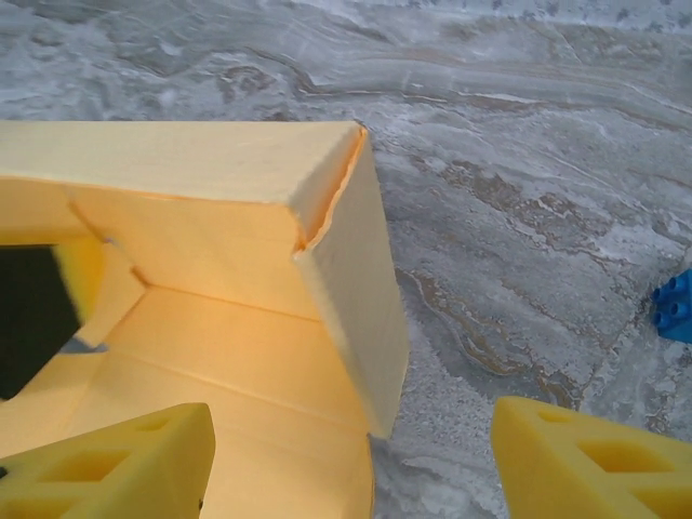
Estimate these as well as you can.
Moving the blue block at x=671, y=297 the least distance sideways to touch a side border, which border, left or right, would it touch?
right

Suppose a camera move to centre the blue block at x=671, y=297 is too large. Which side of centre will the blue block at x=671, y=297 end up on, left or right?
left

